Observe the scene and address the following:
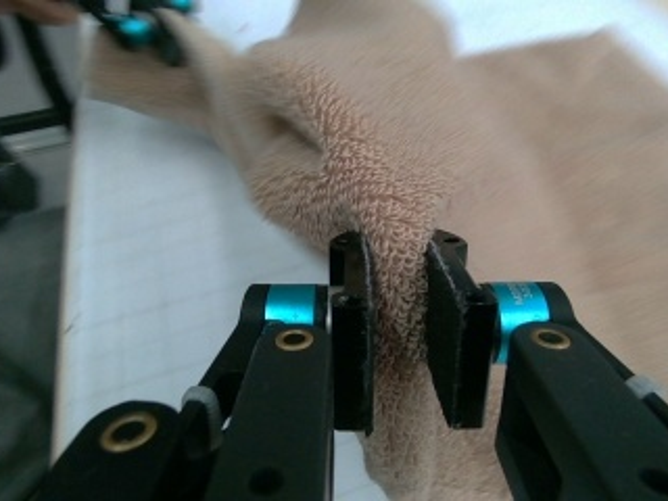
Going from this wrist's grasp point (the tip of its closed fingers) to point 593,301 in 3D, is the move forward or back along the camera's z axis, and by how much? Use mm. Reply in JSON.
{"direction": "forward", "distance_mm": 122}

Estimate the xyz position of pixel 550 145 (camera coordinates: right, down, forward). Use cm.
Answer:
(14.9, -7.2, 30.7)

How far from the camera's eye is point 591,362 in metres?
0.063

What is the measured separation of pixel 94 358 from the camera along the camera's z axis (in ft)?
0.762

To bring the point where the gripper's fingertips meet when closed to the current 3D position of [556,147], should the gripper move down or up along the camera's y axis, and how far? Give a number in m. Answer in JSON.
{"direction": "up", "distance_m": 0.077}

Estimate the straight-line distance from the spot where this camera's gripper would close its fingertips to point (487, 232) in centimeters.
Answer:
17.2

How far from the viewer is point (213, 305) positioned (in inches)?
9.69

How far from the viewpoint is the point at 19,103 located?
1370mm

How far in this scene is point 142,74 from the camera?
294mm

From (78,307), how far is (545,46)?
0.402 metres

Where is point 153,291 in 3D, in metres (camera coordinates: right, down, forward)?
(-0.100, 0.023, 0.254)

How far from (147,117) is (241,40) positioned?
0.123 meters

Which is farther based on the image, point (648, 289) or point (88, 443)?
point (648, 289)

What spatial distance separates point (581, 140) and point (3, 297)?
445mm

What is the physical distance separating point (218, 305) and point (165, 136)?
156 millimetres

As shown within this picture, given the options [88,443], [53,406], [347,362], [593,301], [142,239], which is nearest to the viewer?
[88,443]

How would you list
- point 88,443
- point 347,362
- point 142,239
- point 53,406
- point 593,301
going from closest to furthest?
point 88,443
point 347,362
point 593,301
point 142,239
point 53,406

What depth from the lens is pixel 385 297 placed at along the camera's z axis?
0.103m

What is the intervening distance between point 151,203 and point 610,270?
10.93 inches

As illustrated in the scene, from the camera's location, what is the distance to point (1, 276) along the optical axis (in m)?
0.366

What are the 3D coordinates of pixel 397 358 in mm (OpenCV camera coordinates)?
(15, 25, 104)

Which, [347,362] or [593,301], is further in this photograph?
[593,301]

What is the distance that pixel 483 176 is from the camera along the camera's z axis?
0.290m

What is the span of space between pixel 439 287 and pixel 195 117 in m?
0.258

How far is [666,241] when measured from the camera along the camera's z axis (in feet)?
0.832

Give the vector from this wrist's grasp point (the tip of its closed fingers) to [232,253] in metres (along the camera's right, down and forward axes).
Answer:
(-0.071, -0.005, 0.155)
